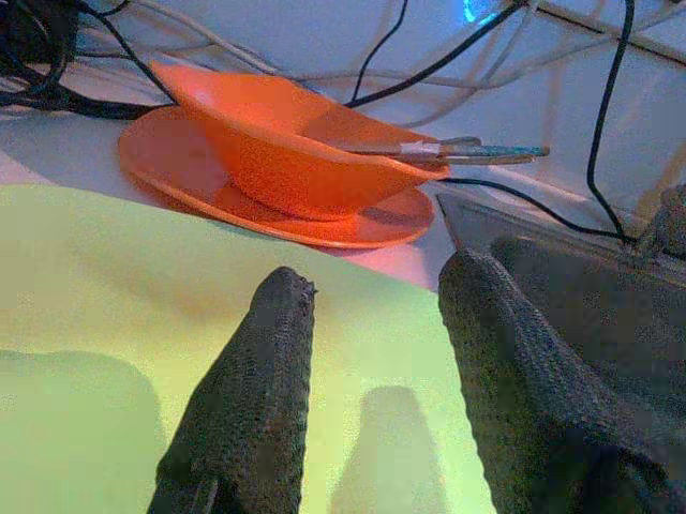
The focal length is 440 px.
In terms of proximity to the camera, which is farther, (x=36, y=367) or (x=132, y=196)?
(x=132, y=196)

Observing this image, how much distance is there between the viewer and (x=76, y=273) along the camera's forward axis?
161mm

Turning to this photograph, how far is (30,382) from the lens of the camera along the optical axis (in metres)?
0.12

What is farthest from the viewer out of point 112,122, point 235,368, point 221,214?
point 112,122

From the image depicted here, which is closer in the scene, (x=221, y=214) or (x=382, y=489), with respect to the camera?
(x=382, y=489)

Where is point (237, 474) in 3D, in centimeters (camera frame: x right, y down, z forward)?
(-1.3, 2.6, 5.3)

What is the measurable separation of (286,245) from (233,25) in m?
0.34

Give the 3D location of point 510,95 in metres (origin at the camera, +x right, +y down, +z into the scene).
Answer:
(0.173, -0.175, 0.455)

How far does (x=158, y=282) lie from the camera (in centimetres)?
17.2

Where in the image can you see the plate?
(177,161)

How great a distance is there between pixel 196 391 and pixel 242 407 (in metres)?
0.01

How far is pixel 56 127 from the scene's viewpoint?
11.52 inches

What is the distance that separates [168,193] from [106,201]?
0.140 feet

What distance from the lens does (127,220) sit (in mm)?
192

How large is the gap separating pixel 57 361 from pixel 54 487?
0.138 feet

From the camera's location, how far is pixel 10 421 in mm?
113

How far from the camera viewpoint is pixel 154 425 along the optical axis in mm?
124

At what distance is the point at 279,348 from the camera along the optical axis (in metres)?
0.07
